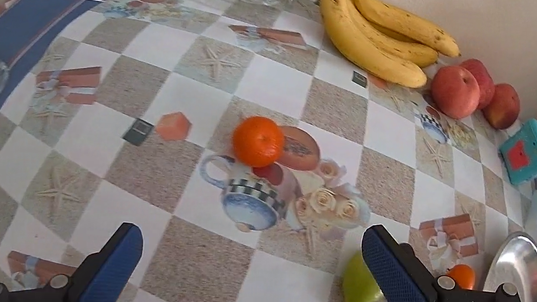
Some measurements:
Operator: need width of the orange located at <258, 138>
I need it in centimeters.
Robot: Approximately 3.9 cm.
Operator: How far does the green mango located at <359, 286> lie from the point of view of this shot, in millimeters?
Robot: 149 mm or so.
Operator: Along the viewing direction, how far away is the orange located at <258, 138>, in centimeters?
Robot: Somewhere near 19.0 cm.
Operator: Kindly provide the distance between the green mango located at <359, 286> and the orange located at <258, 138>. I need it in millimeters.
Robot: I get 126 mm.
